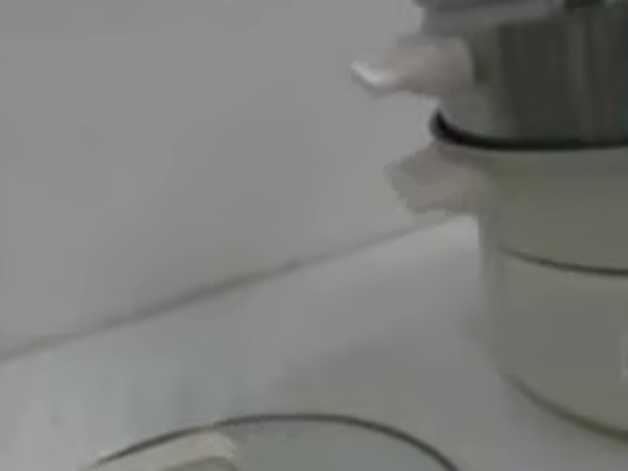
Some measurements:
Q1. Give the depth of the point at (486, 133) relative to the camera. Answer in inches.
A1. 16.2 in.

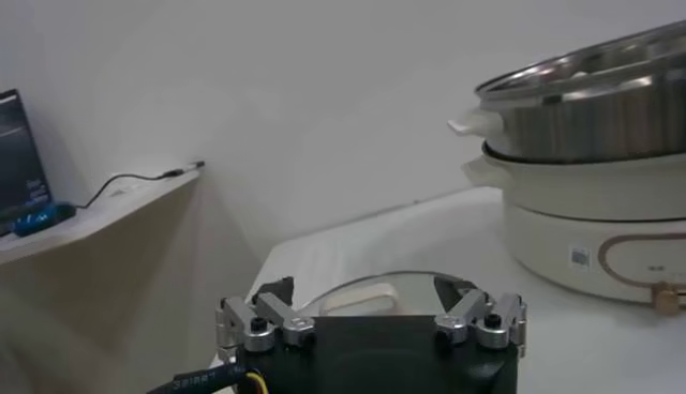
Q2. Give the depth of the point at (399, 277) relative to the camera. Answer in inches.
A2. 19.3 in.

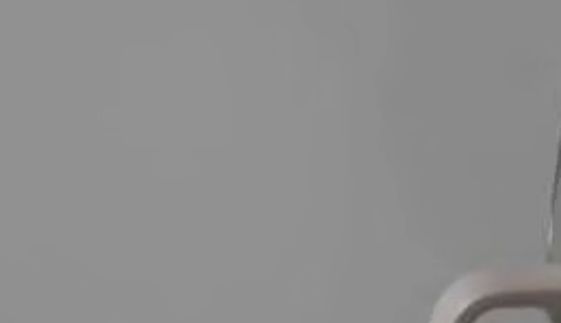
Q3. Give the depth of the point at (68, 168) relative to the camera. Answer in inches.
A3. 25.3 in.

